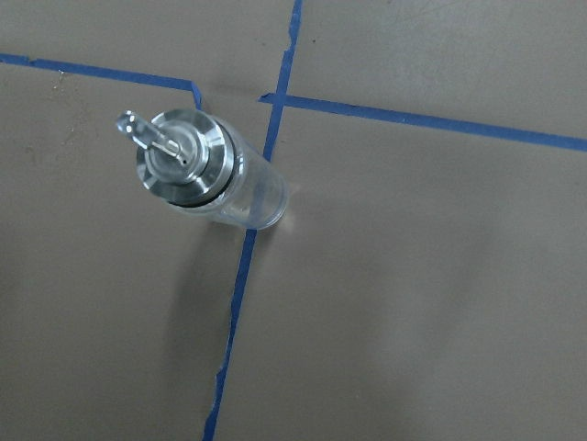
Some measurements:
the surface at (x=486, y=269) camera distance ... 0.358 meters
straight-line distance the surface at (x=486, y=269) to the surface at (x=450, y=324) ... 0.055 meters
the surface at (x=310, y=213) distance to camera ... 0.380 meters
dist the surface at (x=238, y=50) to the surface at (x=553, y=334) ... 0.370 meters
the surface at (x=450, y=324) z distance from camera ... 0.359 meters
